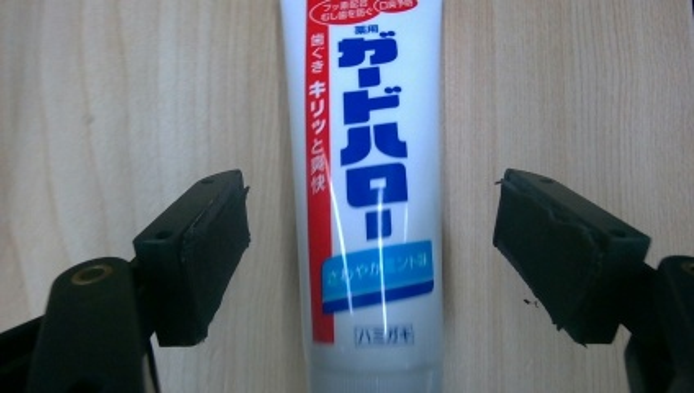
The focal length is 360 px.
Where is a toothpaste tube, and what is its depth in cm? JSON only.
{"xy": [362, 53], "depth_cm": 11.7}
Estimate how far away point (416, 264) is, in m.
0.11
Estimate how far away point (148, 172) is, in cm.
13.0
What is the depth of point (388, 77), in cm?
11.5
